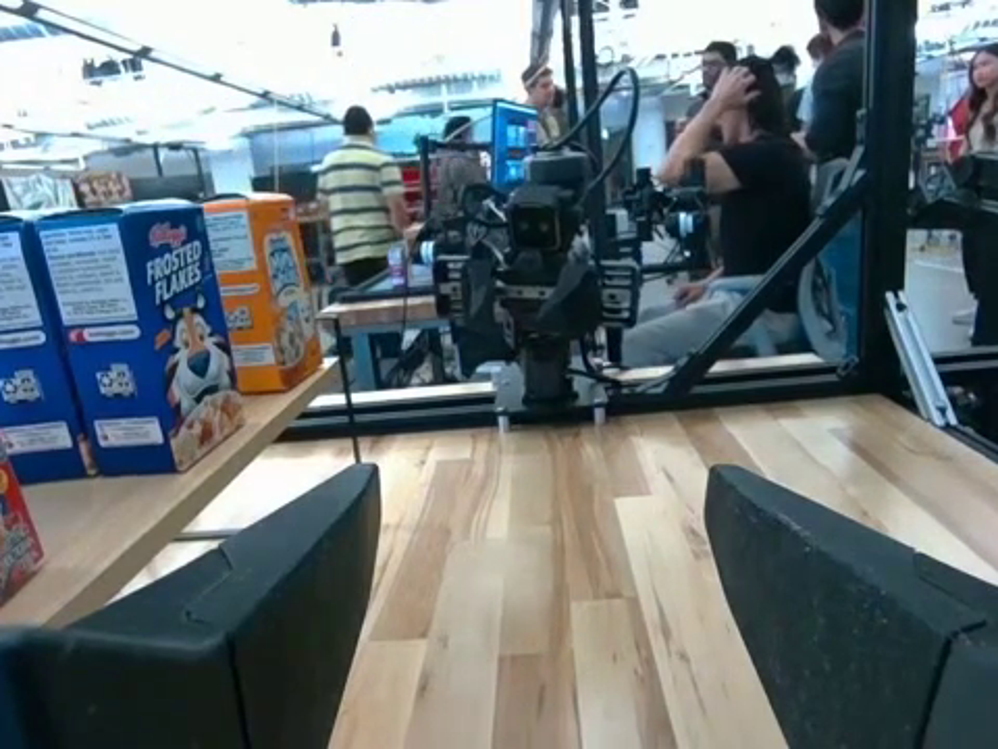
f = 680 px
Could a parallel gripper set to 4 in close around the blue box at (127, 259)? Yes or no?
=> Yes.
length the blue box at (127, 259) please
=> 4.7 in.
Which lies at the greater depth: the blue box at (127, 259) or the orange box at (248, 219)?
=> The orange box.
